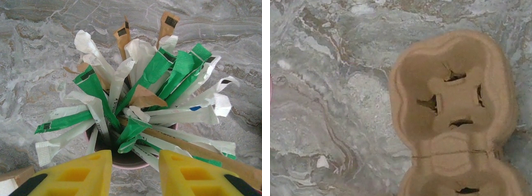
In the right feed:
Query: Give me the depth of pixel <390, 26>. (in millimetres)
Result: 428
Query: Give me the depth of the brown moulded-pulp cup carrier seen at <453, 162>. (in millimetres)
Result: 269
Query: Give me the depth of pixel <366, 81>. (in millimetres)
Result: 427
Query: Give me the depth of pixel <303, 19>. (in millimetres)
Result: 504
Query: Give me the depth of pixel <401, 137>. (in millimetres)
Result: 297
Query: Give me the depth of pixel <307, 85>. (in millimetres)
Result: 473
